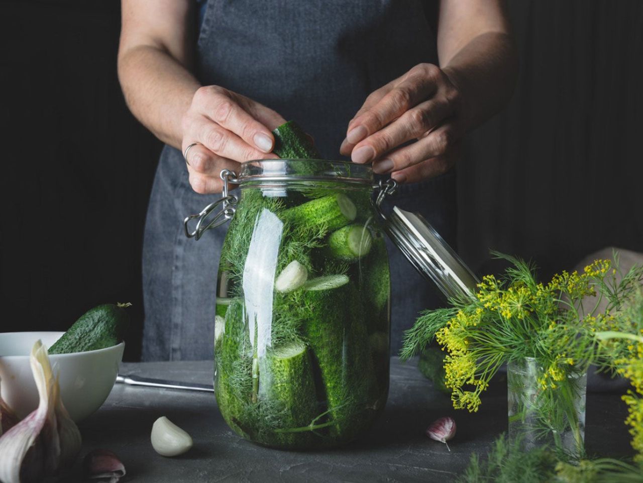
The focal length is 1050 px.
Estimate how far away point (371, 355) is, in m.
0.785
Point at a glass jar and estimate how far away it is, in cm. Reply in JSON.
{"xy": [308, 299], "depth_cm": 74.6}
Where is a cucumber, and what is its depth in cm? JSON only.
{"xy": [340, 355], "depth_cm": 75.8}
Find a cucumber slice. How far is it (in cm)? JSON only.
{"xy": [322, 213], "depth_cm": 76.2}
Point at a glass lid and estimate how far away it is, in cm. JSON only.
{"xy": [430, 253], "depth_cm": 81.5}
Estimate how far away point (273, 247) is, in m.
0.762
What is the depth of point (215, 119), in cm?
91.6
